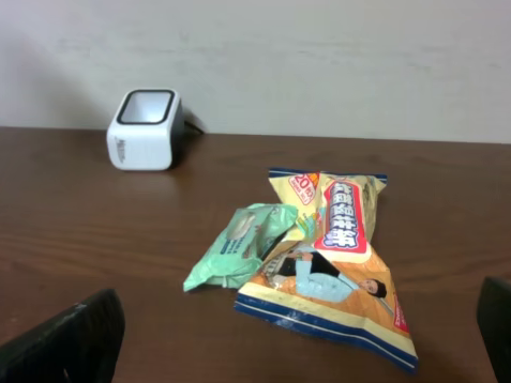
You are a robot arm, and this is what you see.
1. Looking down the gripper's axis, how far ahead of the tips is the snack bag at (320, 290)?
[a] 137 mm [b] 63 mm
[a]
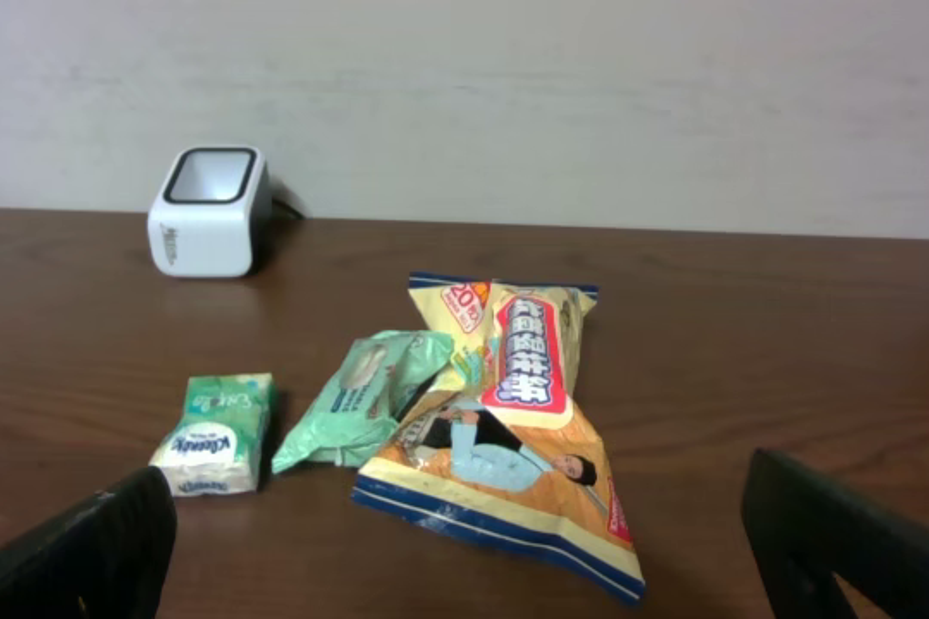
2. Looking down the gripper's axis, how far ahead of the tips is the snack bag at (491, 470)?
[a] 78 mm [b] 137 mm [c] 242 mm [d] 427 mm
[b]
